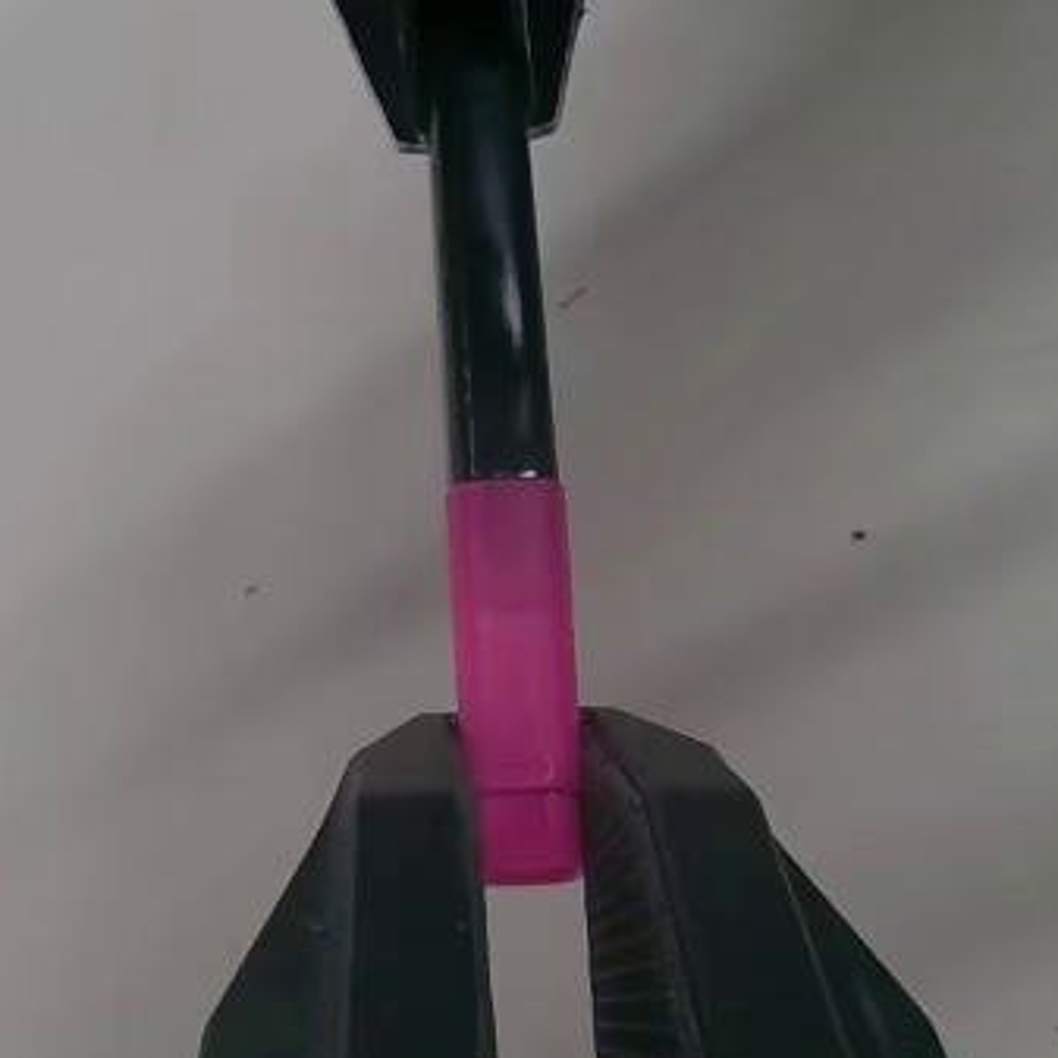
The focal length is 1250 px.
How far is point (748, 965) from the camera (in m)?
0.07
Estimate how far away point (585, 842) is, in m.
0.10
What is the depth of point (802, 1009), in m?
0.07
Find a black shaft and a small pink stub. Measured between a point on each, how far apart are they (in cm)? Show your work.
Black shaft: at (485, 224), depth ≈ 10.9 cm
Small pink stub: at (507, 525), depth ≈ 10.2 cm
Gap in the image plane ≈ 2.7 cm
Depth gap = 10.9 − 10.2 = 0.7 cm
Distance = √(gap in the image plane² + depth gap²) = √(2.7² + 0.7²) = 2.8 cm
